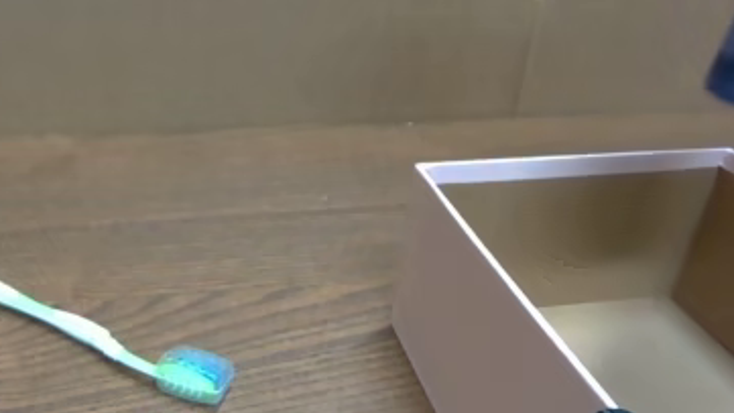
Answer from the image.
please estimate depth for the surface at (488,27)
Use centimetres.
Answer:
Around 64.5 centimetres.
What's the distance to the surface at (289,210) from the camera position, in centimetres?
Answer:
Roughly 49.3 centimetres from the viewpoint.
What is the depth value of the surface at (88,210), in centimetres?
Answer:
It's about 46.2 centimetres away.
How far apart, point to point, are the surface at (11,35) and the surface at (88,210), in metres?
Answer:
Best guess: 0.179 metres.
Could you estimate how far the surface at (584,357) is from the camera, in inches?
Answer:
Roughly 15.3 inches.
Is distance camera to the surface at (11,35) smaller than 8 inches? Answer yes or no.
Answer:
no
